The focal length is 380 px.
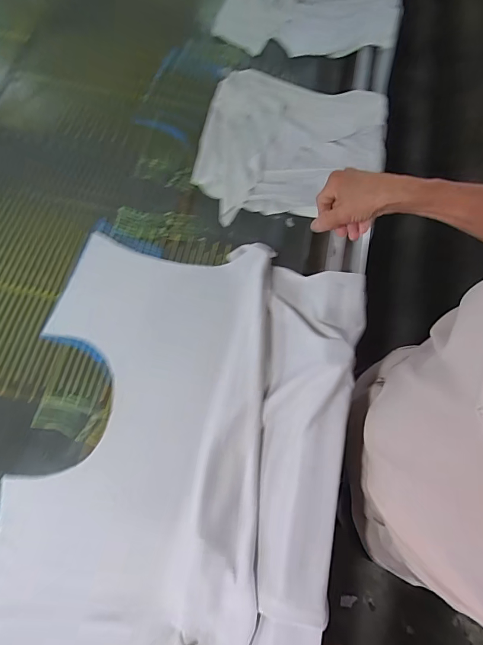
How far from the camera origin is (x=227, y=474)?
0.493 metres

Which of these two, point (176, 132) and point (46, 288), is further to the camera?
point (176, 132)

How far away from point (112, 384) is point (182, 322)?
122mm

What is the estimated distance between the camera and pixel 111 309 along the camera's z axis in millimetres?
546

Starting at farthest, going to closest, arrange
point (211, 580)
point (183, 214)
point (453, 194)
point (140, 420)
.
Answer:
point (183, 214), point (140, 420), point (211, 580), point (453, 194)

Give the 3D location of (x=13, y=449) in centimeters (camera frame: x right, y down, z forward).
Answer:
(-27.9, 15.2, 49.4)

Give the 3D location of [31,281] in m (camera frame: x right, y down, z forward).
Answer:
(-0.304, -0.064, 0.562)

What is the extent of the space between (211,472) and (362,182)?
1.317 ft

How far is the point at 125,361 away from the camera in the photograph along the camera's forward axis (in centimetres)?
53.0

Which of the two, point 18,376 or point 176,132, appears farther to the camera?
point 176,132

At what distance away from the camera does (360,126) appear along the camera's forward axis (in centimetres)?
58.6

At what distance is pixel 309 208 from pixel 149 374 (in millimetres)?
339

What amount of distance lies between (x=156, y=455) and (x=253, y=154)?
19.20 inches

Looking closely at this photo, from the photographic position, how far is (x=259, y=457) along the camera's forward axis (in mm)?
500

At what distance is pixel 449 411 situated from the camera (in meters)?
0.264

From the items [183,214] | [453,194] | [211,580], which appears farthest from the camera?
[183,214]

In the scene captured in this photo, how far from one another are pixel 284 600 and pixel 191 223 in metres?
0.493

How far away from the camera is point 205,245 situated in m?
0.577

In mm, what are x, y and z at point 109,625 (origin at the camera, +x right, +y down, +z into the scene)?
(-138, 316, 436)

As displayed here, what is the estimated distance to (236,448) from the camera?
1.651 feet

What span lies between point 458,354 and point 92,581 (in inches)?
17.64

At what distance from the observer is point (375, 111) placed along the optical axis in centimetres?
59.3

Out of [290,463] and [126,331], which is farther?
[126,331]
